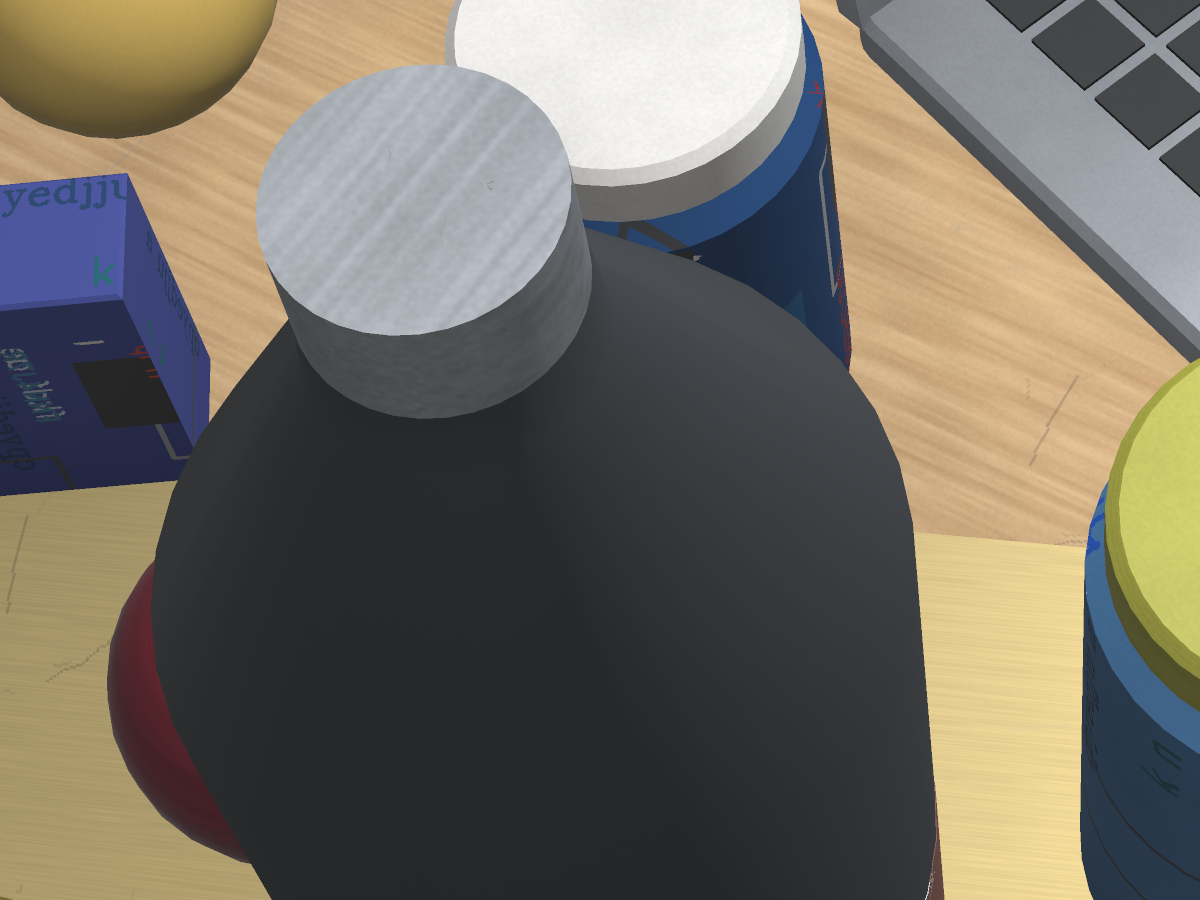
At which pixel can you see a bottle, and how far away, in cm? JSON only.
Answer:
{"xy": [536, 550], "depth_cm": 33.4}

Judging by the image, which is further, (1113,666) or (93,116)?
(93,116)

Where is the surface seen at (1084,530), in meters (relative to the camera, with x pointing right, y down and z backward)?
(0.092, 0.015, -0.635)

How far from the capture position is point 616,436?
33.3cm

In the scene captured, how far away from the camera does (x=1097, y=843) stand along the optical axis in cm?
56.6

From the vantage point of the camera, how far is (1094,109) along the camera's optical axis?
2.181 ft

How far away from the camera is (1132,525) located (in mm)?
484

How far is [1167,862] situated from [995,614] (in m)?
0.102

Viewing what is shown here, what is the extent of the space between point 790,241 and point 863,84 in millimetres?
118

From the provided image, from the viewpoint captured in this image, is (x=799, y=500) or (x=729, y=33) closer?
(x=799, y=500)

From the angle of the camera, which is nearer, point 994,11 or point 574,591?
point 574,591

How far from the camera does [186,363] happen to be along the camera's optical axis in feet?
2.132

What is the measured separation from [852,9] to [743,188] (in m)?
0.131

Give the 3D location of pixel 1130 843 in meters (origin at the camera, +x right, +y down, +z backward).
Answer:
(0.086, 0.064, -0.541)

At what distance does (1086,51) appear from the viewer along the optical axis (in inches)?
26.39

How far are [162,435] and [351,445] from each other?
12.60 inches

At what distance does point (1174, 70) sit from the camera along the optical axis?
66.6 centimetres

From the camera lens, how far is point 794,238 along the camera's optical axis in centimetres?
58.0
